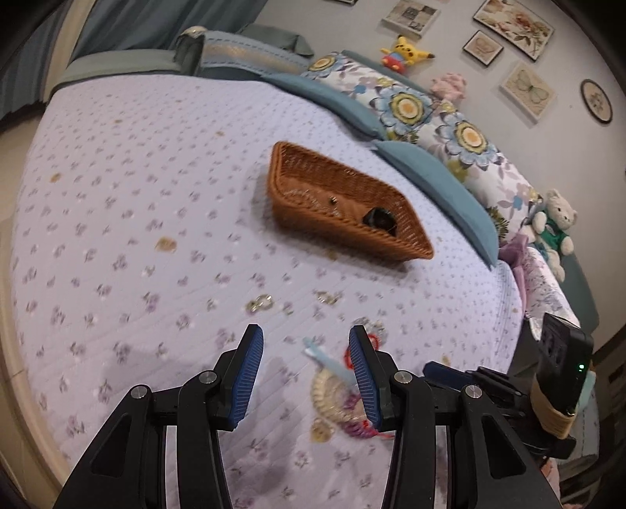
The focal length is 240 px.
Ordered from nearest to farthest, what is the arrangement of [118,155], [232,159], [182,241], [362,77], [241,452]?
[241,452], [182,241], [118,155], [232,159], [362,77]

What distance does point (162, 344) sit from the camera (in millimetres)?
159

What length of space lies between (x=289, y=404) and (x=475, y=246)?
832 millimetres

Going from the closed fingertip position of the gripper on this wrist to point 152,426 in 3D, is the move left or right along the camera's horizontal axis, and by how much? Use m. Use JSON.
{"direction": "left", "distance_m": 0.049}

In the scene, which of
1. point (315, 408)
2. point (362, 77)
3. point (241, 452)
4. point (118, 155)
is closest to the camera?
point (241, 452)

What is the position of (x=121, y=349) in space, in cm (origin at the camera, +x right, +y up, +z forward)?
(-14.3, -6.2, 13.6)

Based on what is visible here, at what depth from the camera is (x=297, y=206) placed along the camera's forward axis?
0.274 m

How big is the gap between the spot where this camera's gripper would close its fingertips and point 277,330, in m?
0.099

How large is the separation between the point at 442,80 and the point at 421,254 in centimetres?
123.4

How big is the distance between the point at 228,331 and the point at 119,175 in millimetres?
258

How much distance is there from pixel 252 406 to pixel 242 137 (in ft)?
1.621

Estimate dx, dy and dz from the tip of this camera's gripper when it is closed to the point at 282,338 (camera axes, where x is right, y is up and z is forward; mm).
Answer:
(-23, -31, 89)

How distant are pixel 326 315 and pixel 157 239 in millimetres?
200

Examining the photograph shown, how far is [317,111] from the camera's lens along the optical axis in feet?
2.678

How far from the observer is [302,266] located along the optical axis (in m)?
0.298

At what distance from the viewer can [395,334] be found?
295 mm

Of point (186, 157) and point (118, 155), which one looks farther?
point (186, 157)

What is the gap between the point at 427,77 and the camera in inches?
37.01

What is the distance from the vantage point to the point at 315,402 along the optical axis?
190 millimetres

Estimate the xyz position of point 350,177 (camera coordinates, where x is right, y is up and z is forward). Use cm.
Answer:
(8.1, 17.3, 43.6)

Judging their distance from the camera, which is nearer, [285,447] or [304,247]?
[285,447]

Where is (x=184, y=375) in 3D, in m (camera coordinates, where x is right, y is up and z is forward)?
(-0.094, -0.081, 0.153)

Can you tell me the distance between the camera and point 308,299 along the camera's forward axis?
0.877 ft

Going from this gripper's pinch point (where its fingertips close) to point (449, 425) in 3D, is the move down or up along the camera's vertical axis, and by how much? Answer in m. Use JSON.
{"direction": "down", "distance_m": 0.018}

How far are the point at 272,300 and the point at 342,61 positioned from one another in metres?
1.383

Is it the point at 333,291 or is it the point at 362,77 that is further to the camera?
the point at 362,77

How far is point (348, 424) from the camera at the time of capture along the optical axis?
0.610 feet
